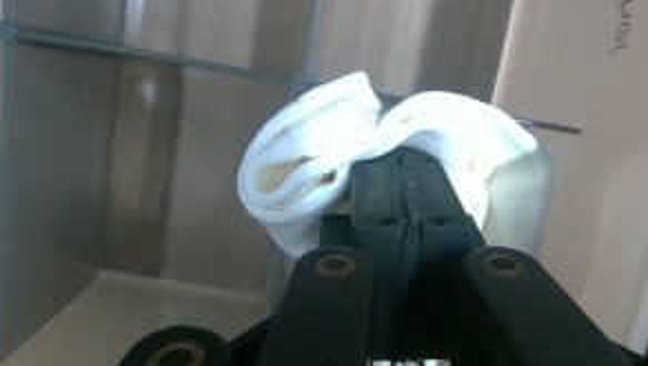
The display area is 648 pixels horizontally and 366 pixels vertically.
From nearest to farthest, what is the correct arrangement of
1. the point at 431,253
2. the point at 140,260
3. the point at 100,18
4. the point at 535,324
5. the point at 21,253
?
the point at 535,324 → the point at 431,253 → the point at 21,253 → the point at 100,18 → the point at 140,260

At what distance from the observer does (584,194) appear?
3.79 inches

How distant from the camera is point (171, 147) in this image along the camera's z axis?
0.151m

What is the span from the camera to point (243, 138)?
0.149 m

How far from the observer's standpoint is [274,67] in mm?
145

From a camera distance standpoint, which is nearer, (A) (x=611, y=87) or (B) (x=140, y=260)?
(A) (x=611, y=87)

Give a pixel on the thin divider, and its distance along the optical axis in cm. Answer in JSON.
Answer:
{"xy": [143, 52], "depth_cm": 13.9}

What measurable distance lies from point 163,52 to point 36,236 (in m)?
0.062

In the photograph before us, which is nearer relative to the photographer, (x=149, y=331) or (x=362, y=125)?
(x=362, y=125)

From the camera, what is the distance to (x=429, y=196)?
0.090 m

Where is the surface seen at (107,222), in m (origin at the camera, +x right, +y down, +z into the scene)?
(-0.068, 0.013, 0.156)

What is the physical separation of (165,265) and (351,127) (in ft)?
0.295

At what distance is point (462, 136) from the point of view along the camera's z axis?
10.2 centimetres

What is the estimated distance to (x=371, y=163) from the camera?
0.102 m

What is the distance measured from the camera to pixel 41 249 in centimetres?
12.2

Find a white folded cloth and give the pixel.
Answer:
(320,145)

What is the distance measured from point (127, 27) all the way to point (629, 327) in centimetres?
14.5

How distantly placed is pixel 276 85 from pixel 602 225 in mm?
96

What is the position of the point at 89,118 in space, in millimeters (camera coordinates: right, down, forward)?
(-65, -18, 136)
